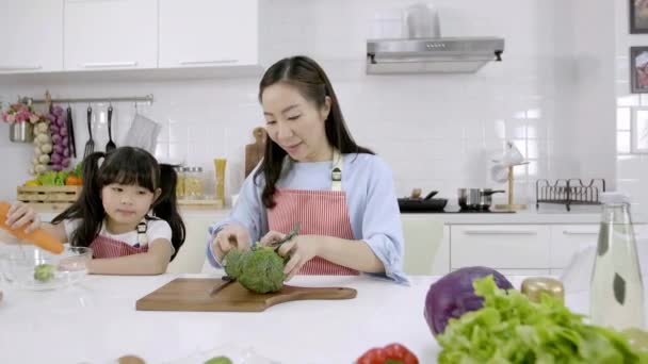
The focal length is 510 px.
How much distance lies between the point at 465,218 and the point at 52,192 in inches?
83.6

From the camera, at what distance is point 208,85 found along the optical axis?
307cm

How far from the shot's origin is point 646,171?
2.50 metres

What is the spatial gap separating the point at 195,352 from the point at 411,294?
496 millimetres

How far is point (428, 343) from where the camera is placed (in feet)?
2.34

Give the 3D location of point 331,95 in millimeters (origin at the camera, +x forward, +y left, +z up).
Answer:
(1417, -22, 240)

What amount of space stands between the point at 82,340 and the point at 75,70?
96.8 inches

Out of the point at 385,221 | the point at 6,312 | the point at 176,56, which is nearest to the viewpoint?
the point at 6,312

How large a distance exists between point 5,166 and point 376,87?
2.37m

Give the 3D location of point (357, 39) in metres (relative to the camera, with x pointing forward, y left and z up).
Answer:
(3.01, -0.20, 0.84)

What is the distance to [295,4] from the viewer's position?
3.03 m

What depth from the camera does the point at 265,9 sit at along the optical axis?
2910 millimetres

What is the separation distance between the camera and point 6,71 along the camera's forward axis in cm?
285

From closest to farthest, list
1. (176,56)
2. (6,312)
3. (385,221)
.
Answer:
(6,312) → (385,221) → (176,56)

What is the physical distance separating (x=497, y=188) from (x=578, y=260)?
2017 mm

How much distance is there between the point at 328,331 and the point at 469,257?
174 centimetres

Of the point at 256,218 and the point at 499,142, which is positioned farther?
the point at 499,142

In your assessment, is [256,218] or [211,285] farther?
[256,218]

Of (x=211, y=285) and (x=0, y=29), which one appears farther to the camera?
(x=0, y=29)

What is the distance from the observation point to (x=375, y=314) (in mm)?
854

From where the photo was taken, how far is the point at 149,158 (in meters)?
1.54

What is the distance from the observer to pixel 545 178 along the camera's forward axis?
2939 millimetres

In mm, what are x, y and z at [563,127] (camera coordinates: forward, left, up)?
(2926, -1364, 313)
